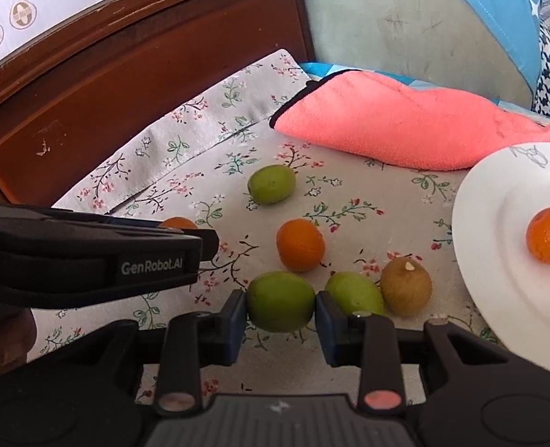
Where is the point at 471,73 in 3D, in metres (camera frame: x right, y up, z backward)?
(0.226, 0.172, -0.331)

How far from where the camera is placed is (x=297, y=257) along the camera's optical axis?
0.667ft

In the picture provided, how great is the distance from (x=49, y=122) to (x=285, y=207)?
25.0 cm

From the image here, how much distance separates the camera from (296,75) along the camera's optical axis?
42.2 centimetres

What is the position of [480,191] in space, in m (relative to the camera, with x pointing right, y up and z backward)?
(0.139, 0.021, -0.208)

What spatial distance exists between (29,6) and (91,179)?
21.0 cm

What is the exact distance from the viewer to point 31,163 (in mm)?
291

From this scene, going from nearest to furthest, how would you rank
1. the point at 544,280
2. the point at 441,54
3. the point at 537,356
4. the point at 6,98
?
the point at 537,356
the point at 544,280
the point at 6,98
the point at 441,54

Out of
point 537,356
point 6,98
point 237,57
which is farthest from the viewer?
point 237,57

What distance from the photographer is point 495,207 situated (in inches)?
7.89

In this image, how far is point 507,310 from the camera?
0.490 feet

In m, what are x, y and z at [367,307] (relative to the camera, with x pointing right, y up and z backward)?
(0.045, -0.042, -0.166)

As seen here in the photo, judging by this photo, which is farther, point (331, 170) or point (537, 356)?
point (331, 170)

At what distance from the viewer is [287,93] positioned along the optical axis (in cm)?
40.9

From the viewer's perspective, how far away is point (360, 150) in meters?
0.28

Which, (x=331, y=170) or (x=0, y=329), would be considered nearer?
(x=0, y=329)

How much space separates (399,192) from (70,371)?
23.7 cm

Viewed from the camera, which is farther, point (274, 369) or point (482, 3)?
point (482, 3)

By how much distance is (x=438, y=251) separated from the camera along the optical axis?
20.1 centimetres

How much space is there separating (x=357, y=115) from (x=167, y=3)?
0.743ft

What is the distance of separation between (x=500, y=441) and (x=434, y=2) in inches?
16.18

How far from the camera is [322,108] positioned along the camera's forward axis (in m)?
0.30

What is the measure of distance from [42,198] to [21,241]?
1.011ft
